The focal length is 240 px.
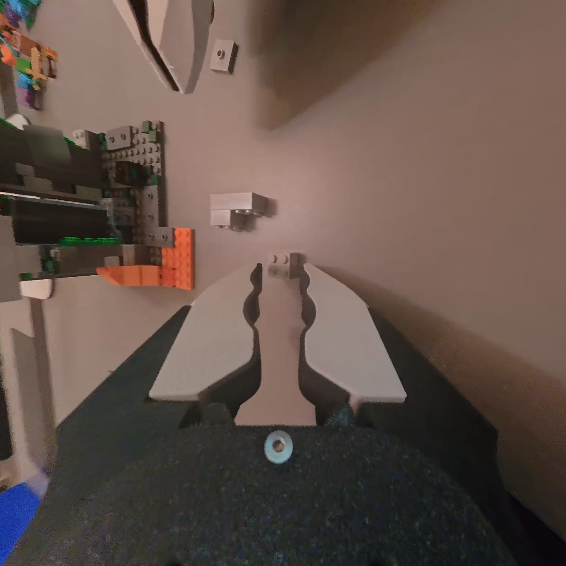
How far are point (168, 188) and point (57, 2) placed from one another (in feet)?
0.752

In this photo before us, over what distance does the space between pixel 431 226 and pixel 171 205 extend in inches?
7.24

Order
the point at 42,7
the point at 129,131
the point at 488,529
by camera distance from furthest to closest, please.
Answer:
the point at 42,7
the point at 129,131
the point at 488,529

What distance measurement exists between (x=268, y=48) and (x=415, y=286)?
16.0 centimetres

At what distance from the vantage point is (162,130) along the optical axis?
18.7 centimetres

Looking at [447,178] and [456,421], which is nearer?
[456,421]

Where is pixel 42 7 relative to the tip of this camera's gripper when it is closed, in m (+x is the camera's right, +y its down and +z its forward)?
(-0.239, -0.267, 0.094)

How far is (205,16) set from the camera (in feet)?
0.312

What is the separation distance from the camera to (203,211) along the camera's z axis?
179mm

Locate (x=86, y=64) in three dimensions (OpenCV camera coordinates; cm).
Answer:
(-18.1, -20.1, 21.9)

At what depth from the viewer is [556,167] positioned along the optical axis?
93 millimetres

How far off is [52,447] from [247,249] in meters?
0.496

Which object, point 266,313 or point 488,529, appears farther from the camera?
point 266,313

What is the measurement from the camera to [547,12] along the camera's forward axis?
0.089 meters

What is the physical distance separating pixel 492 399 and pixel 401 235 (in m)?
0.089

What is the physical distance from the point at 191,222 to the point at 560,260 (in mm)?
208

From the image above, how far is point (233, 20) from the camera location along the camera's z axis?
14.7cm

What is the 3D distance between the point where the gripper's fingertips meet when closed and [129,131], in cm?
17.7

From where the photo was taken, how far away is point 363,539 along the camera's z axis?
3.8 centimetres

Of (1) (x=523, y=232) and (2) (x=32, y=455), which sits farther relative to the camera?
(2) (x=32, y=455)

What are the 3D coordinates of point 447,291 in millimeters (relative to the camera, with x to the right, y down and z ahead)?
(80, 4, 115)

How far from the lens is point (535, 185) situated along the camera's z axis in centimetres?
9.7

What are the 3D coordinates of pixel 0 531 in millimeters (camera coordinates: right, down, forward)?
(-444, 391, 373)

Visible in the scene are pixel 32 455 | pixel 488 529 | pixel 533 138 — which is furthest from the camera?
pixel 32 455

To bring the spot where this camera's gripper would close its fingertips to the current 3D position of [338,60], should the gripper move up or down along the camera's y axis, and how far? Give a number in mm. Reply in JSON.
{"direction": "up", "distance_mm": 106}

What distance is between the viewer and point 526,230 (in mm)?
100

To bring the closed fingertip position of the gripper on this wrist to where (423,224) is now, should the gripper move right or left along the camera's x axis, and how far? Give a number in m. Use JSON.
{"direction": "right", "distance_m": 0.070}
